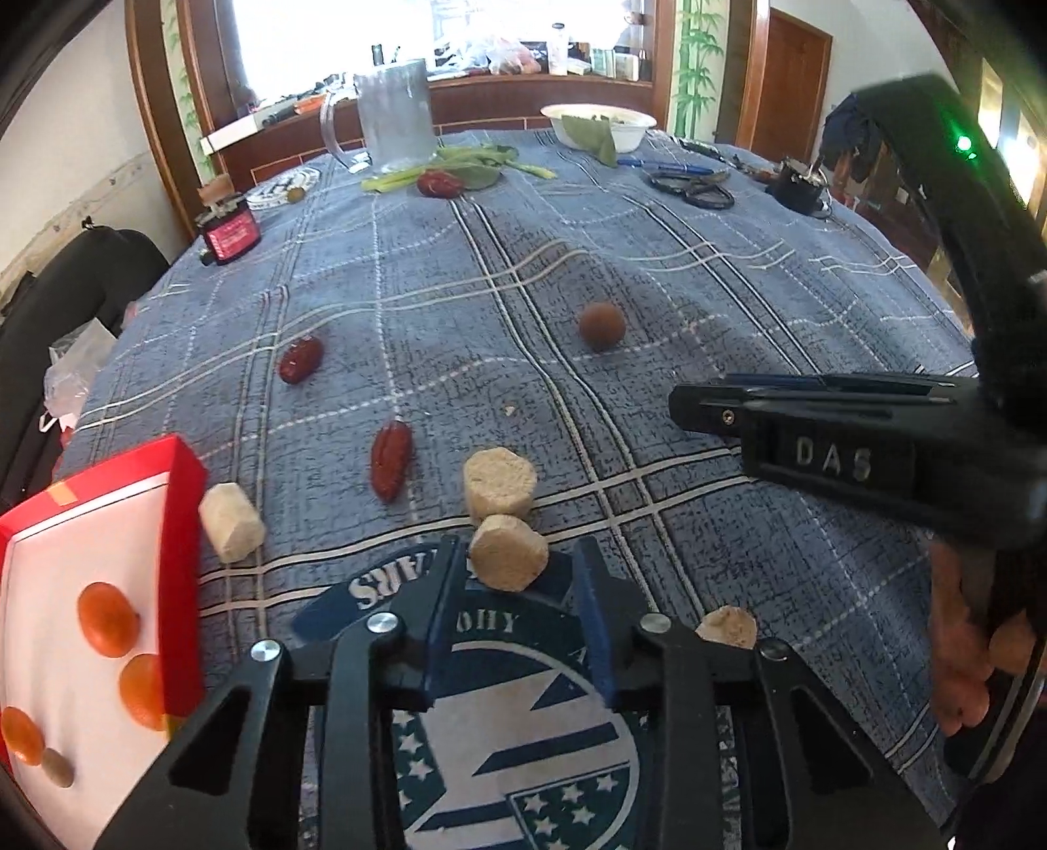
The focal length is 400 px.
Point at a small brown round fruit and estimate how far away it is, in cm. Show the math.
Location: (601, 325)
Edge pixels: (589, 304), (615, 345)
Size in the image = sqrt((615 - 589)^2 + (345 - 304)^2) = 49 px
Physical size ≈ 2.4 cm
Distance = focal length * physical size / size in the image = 400 * 2.4 / 49 = 19.6 cm
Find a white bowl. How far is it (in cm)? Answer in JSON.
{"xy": [627, 134], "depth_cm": 37.4}
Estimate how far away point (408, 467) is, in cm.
15.8
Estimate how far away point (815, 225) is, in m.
0.319
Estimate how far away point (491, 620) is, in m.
0.123
